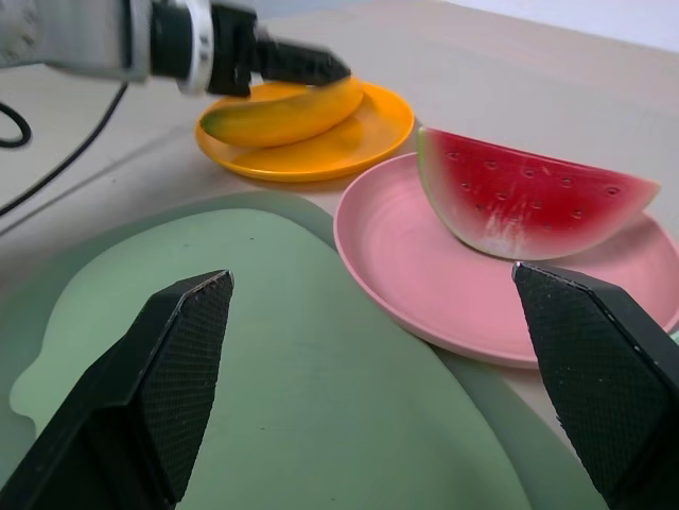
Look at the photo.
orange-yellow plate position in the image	(361, 135)
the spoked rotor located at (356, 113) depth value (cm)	no spoked rotor in this image
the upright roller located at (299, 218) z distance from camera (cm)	not in the image
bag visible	no
